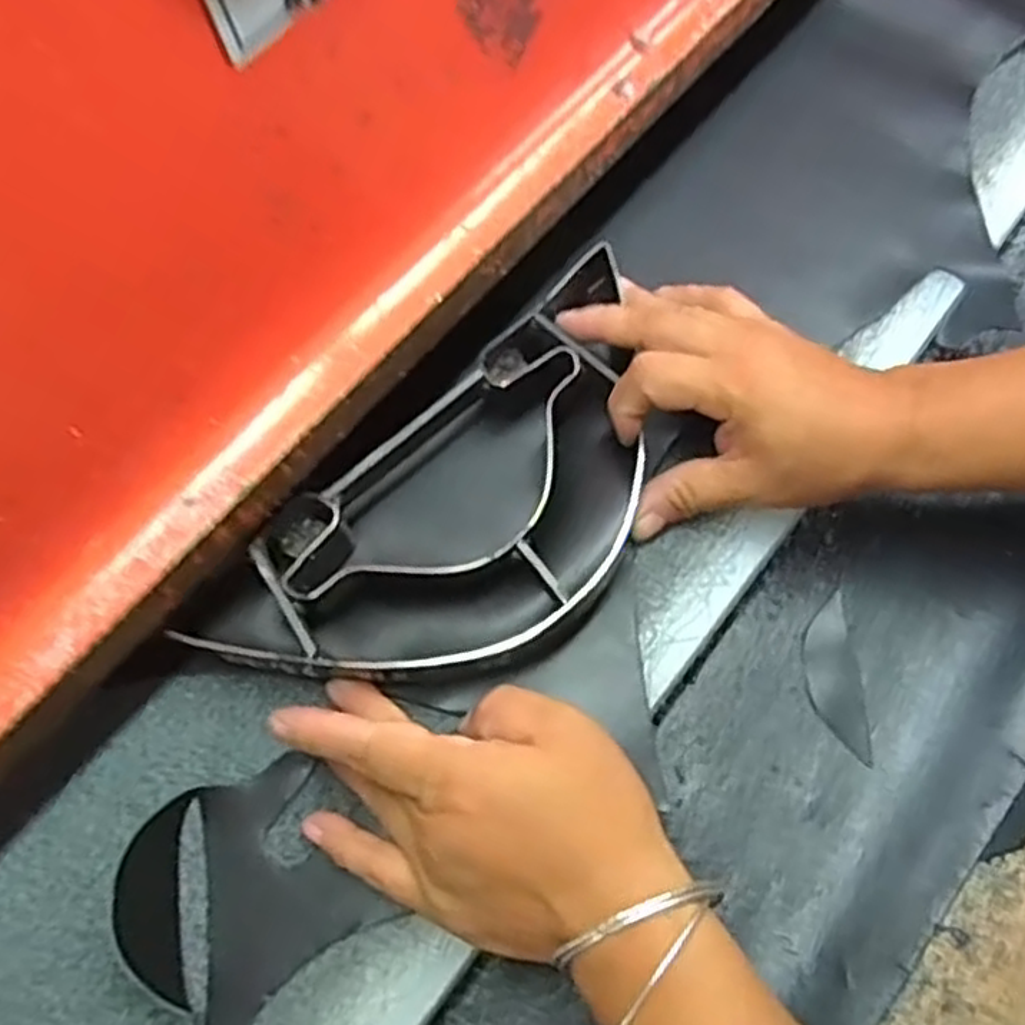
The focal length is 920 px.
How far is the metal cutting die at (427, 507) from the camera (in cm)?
40.2
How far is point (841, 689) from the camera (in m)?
0.425
